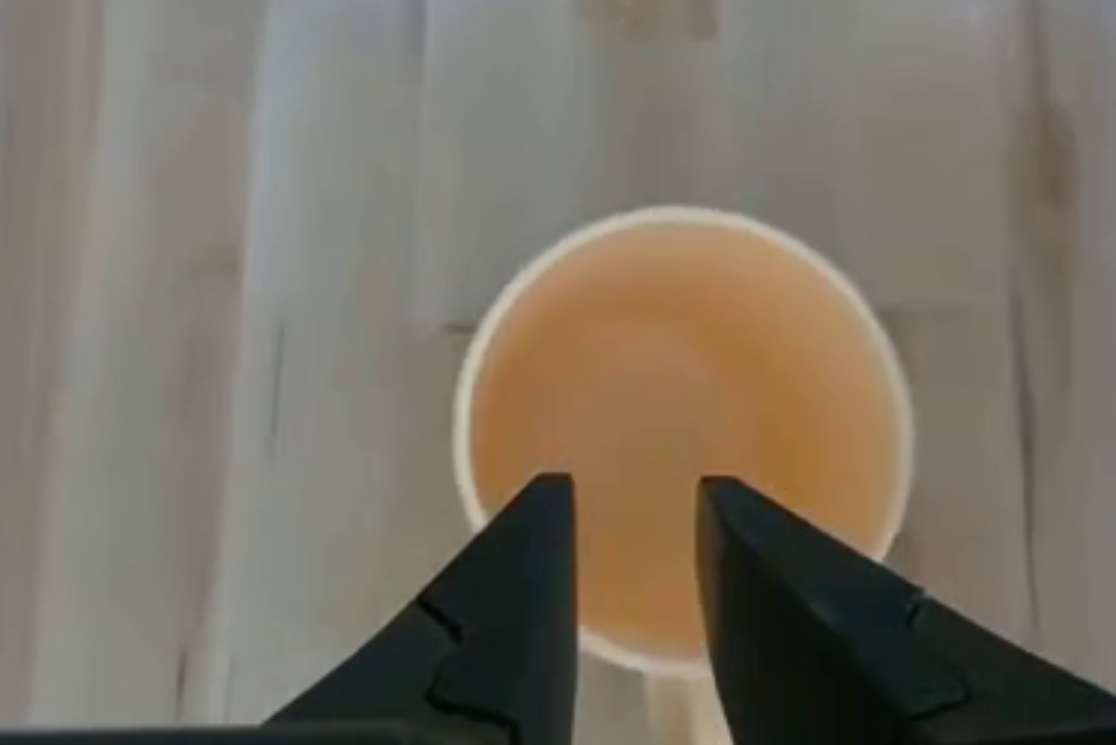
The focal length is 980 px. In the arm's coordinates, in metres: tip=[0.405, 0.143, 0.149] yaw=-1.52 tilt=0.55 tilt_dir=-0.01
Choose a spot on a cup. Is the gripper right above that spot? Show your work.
Cup: at (680, 357)
Where the gripper would land: (582, 531)
Offset right in the picture ≈ 0.025 m
Offset up in the picture ≈ 0.046 m
Picture right, in the arm's axes = (cos(yaw), sin(yaw)) = (cos(-1.52), sin(-1.52)) = (0.051, -0.999)
Picture up, in the arm's axes = (-sin(yaw), cos(yaw)) = (0.999, 0.051)
Move = offset right × picture right + offset up × picture up = 0.025 × (0.051, -0.999) + 0.046 × (0.999, 0.051) = (0.047, -0.023) m
New position = tip + move = (0.405, 0.143) + (0.047, -0.023) = (0.452, 0.120) m
Distance to move = √(0.047² + (-0.023)²) = 0.052 m
Lined up (within 0.02 m)? 0.052 ≥ 0.02, so no
